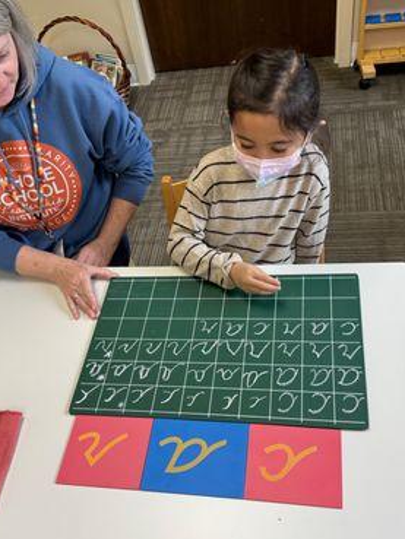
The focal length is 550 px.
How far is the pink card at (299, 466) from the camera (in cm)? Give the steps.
Edge pixels: (246, 466), (341, 466)
True size ~ 14.7 cm
Size in pixels = 341 - 246 = 95 px
Depth = focal length * true size / size in pixels = 550 * 14.7 / 95 = 85.1 cm
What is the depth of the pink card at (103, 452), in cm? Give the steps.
Edge pixels: (63, 452), (147, 452)
True size ~ 13.9 cm
Size in pixels = 147 - 63 = 84 px
Depth = focal length * true size / size in pixels = 550 * 13.9 / 84 = 91.0 cm
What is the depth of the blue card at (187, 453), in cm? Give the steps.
Edge pixels: (145, 458), (247, 458)
True size ~ 16.3 cm
Size in pixels = 247 - 145 = 102 px
Depth = focal length * true size / size in pixels = 550 * 16.3 / 102 = 87.9 cm
